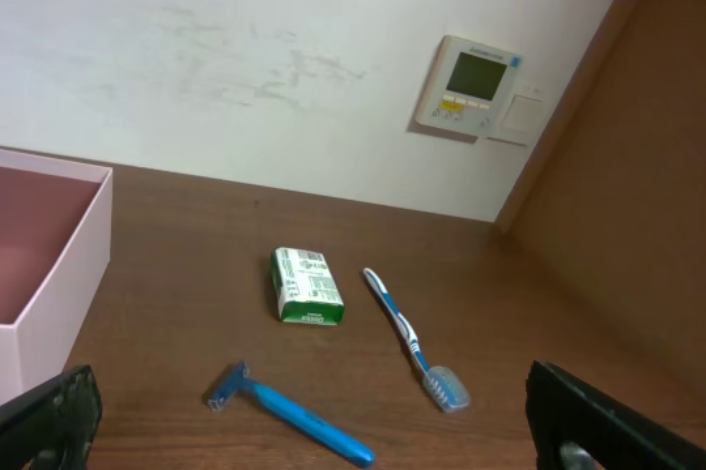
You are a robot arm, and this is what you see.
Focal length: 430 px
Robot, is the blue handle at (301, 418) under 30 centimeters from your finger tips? Yep.
